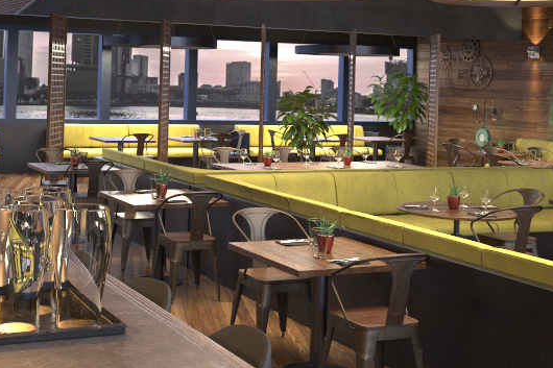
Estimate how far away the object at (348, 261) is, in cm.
552.5
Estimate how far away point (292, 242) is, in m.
6.11
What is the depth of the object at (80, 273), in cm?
161.8
